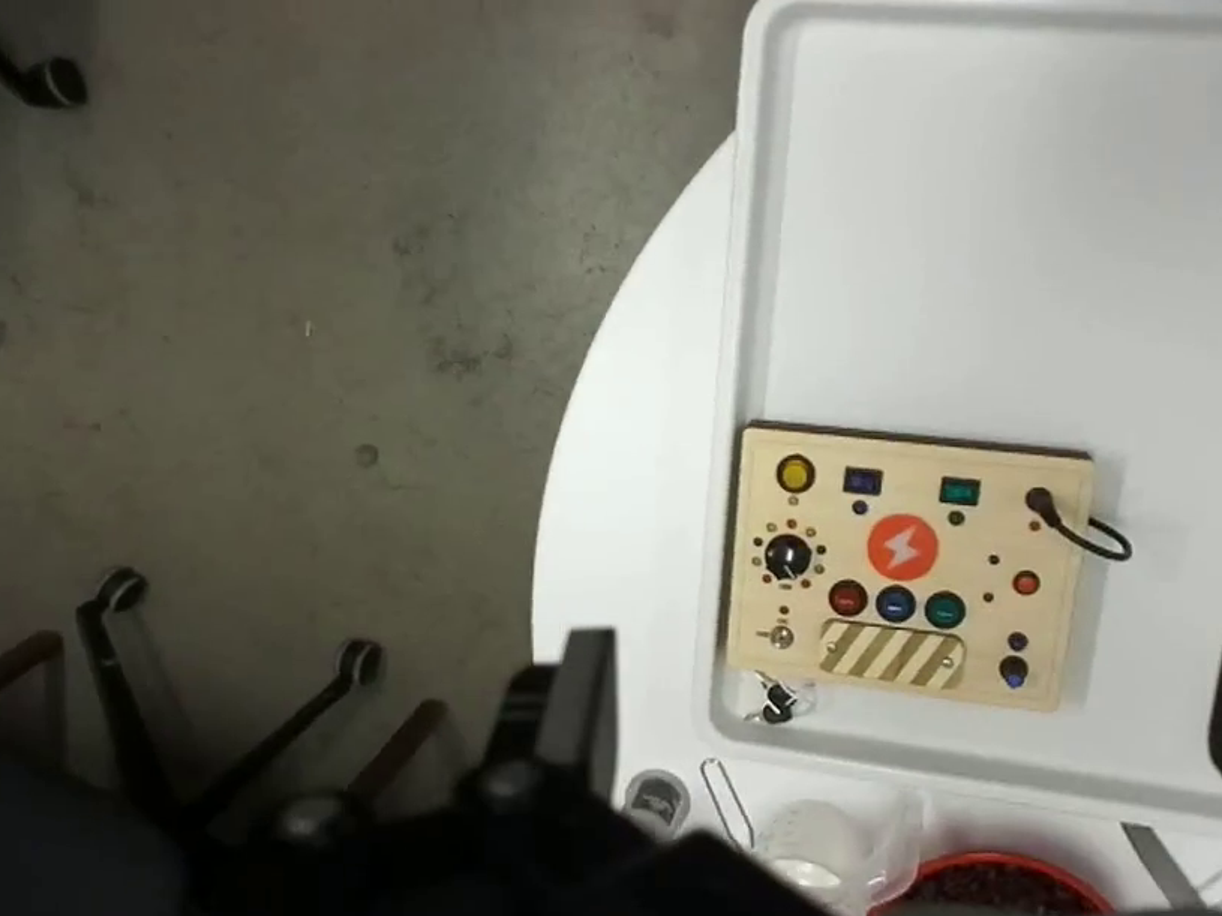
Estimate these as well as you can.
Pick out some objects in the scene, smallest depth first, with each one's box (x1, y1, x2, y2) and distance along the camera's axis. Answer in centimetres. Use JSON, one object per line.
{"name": "wooden busy board", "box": [726, 423, 1093, 711], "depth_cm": 65.0}
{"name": "office chair", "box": [75, 567, 445, 855], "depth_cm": 177.2}

